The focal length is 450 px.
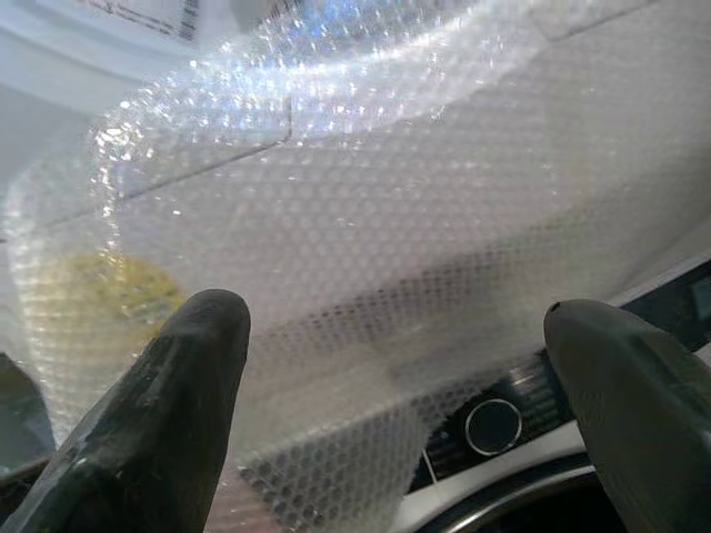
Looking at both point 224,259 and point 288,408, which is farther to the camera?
point 288,408

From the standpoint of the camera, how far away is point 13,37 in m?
0.18

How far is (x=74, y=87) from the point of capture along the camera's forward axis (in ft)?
0.63

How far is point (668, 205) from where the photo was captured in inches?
11.68

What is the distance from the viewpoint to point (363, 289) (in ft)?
0.84

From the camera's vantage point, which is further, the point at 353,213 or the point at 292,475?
the point at 292,475

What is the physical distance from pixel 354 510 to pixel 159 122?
0.925ft

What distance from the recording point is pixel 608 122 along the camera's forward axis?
0.804ft

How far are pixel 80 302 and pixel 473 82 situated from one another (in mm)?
223

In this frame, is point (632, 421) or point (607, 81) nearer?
point (632, 421)

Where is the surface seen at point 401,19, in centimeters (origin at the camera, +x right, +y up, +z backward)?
(2.0, 12.3, -21.5)

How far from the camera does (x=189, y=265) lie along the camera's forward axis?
0.22 metres

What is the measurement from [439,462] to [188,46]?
33.3cm

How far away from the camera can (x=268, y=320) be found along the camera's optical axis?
0.25 meters

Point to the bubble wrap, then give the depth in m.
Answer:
(367,222), 0.235 m

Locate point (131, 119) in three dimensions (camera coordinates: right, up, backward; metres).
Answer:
(-0.102, 0.067, -0.195)

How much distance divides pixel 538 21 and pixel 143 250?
22.5 centimetres

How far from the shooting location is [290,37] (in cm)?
21.3
